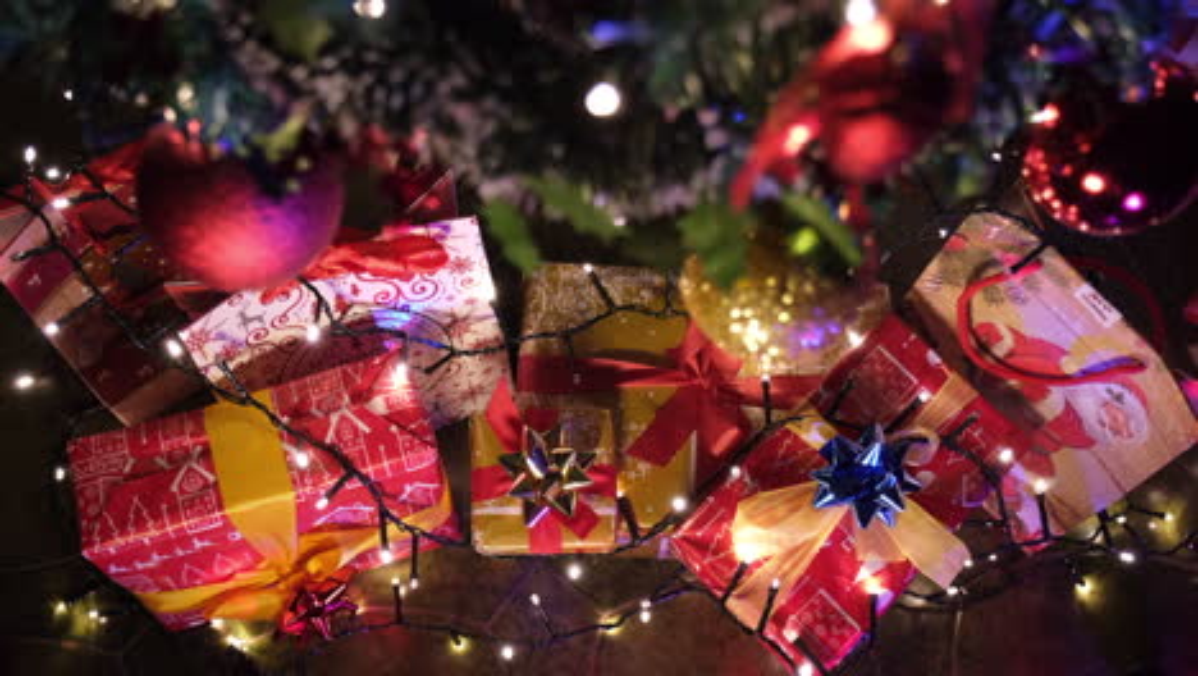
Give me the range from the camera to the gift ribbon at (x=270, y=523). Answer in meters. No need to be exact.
About 0.75 meters.
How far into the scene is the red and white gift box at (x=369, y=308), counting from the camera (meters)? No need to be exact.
I'd estimate 0.77 meters.
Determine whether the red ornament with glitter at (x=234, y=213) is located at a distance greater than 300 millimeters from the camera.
Yes
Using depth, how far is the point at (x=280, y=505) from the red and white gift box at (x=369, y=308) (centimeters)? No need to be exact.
Roughly 14 centimeters in a straight line.
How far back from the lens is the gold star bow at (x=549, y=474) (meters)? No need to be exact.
0.76 meters, roughly.
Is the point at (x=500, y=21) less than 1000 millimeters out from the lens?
Yes
